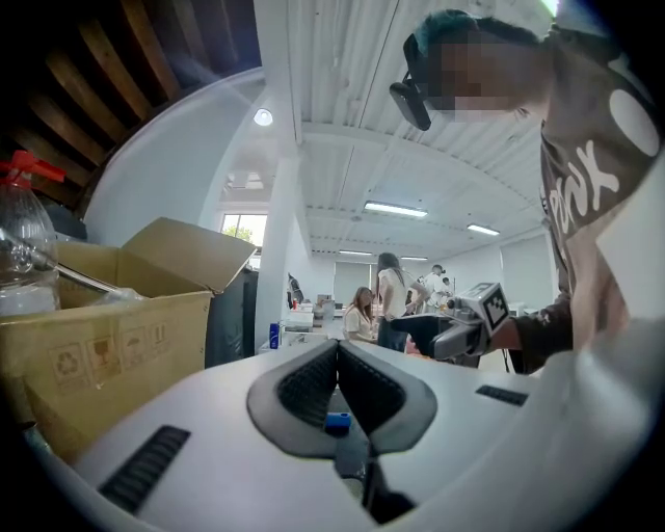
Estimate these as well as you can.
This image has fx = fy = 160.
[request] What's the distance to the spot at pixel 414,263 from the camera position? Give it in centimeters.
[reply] 499.7
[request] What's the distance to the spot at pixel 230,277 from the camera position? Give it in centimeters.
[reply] 42.8
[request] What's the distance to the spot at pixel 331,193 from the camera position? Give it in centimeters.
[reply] 280.2
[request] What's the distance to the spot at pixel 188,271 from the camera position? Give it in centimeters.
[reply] 38.3
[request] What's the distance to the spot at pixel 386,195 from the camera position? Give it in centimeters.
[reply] 271.5
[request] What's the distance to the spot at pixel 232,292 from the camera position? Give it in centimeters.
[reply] 97.7
